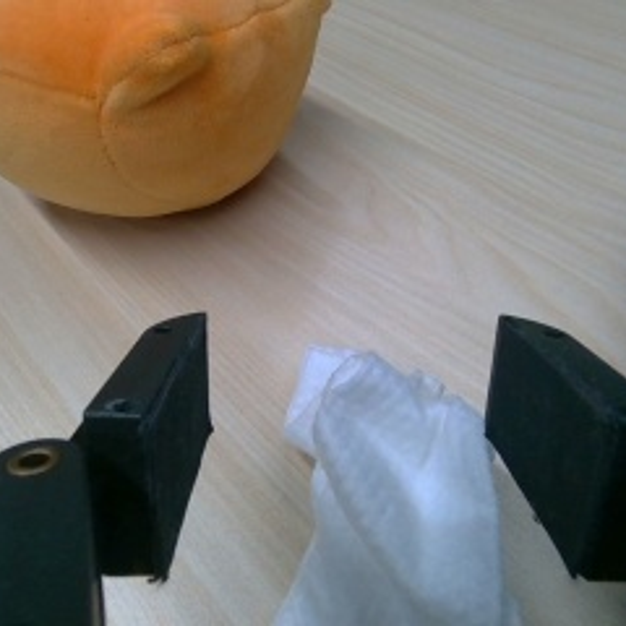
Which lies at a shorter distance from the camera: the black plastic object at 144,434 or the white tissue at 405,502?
The black plastic object.

